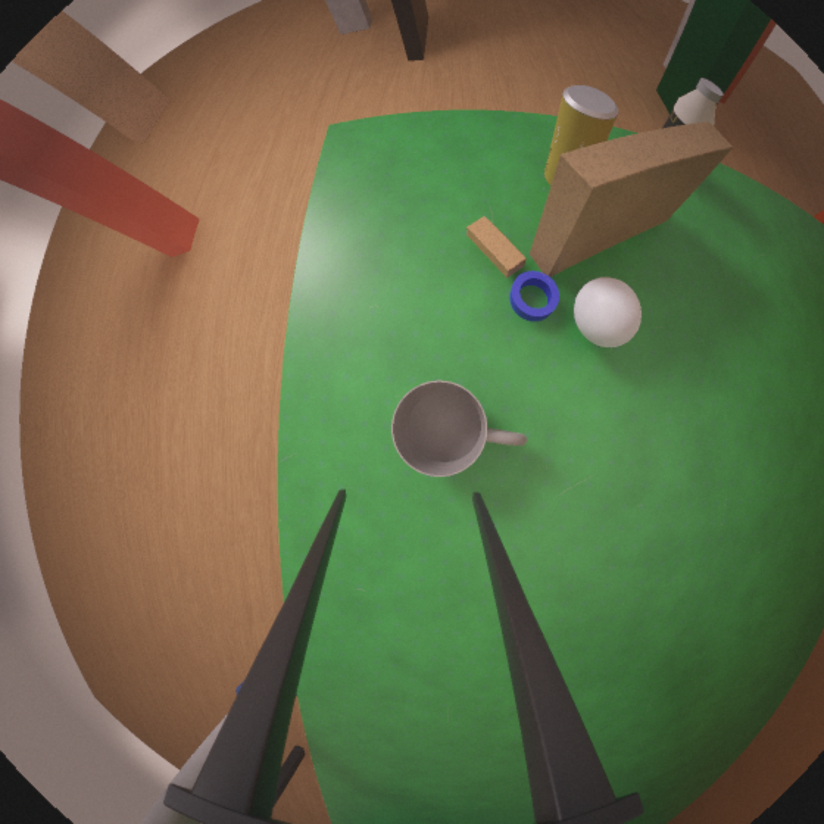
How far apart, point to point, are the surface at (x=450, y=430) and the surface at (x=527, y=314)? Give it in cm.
About 13 centimeters

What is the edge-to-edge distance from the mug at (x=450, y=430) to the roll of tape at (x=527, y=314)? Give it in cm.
About 10 centimeters

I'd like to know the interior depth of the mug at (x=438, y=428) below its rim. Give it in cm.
About 6 centimeters

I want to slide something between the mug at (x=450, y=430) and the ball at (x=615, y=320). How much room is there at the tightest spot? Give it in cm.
About 11 centimeters

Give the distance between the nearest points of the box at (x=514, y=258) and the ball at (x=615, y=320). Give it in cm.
About 6 centimeters

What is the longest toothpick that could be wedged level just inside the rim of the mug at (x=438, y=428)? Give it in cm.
About 7 centimeters

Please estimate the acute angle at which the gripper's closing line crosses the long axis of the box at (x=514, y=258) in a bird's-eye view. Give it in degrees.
About 52 degrees

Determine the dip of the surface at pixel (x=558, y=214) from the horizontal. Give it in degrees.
About 90 degrees

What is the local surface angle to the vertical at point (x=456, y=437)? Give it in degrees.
About 90 degrees

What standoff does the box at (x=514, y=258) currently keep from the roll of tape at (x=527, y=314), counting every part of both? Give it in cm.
About 1 centimeter

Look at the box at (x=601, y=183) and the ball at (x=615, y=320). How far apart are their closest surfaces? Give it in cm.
About 3 centimeters

